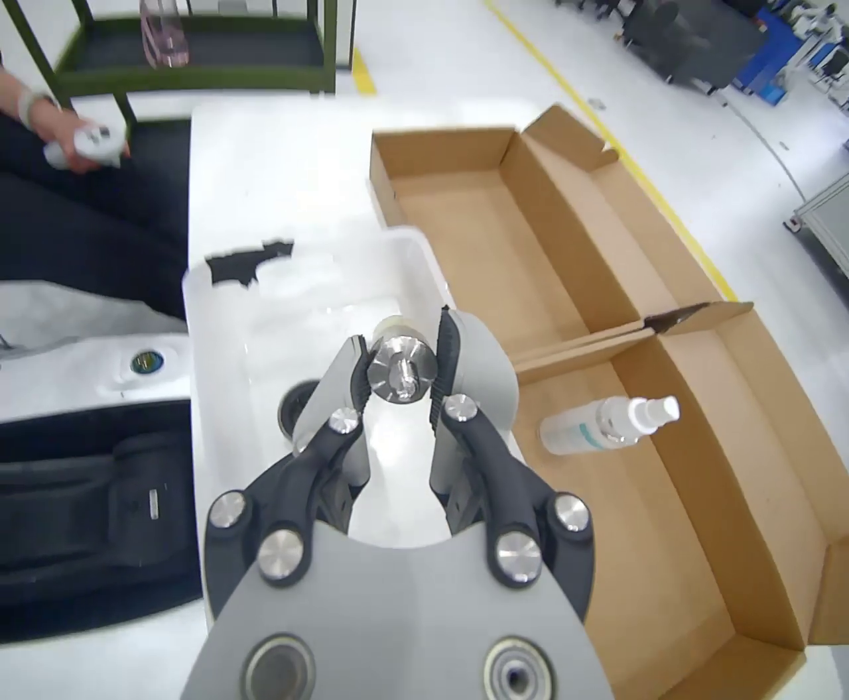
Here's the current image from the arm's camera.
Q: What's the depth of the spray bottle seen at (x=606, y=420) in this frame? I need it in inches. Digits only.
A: 9.3
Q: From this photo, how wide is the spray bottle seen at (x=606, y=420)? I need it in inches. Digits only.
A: 1.6
